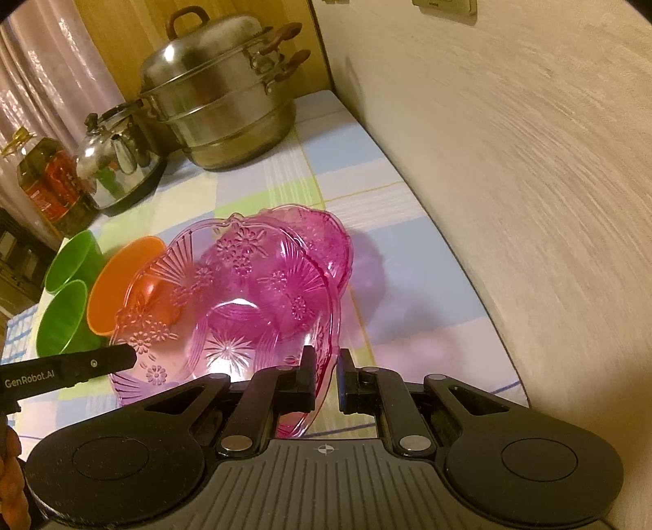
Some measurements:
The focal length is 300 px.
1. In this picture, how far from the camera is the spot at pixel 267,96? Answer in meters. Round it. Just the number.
0.46
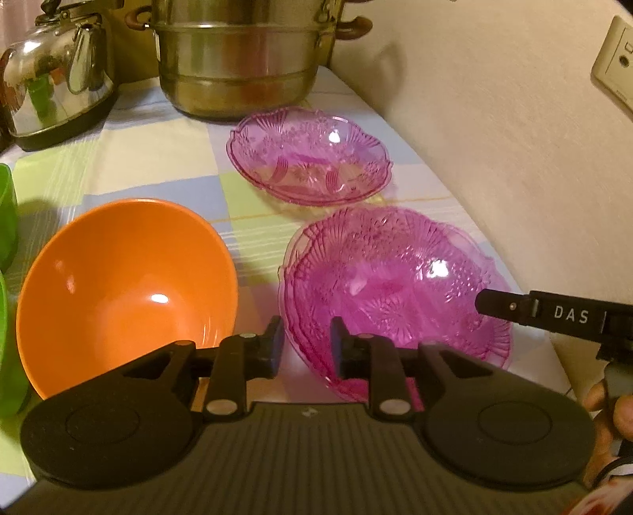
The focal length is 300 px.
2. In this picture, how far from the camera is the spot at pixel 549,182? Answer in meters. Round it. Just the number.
0.24
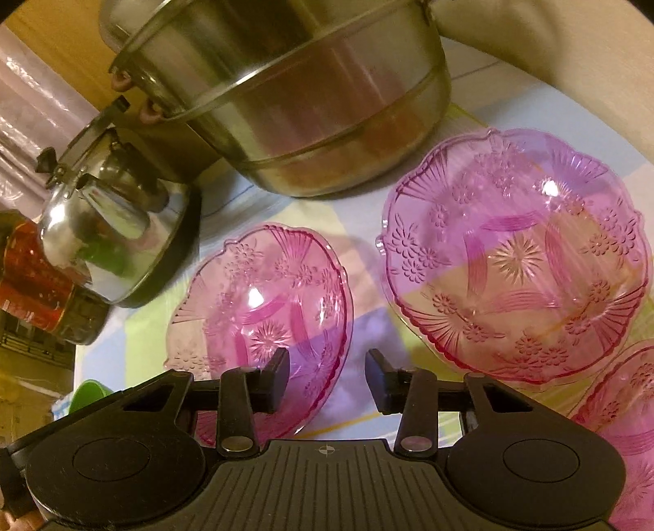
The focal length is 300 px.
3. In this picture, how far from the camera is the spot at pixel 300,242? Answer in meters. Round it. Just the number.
0.19
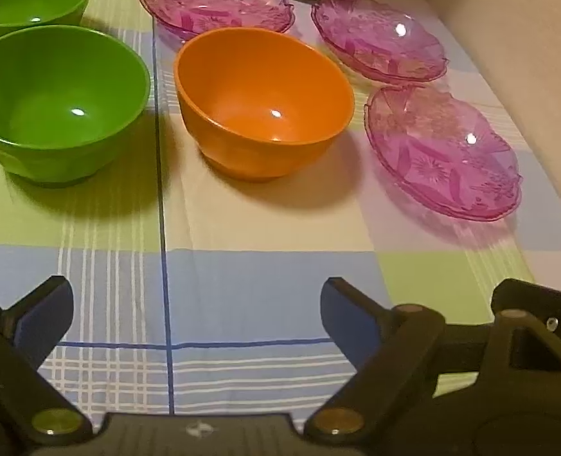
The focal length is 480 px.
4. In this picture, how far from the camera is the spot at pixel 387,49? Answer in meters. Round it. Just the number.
0.60
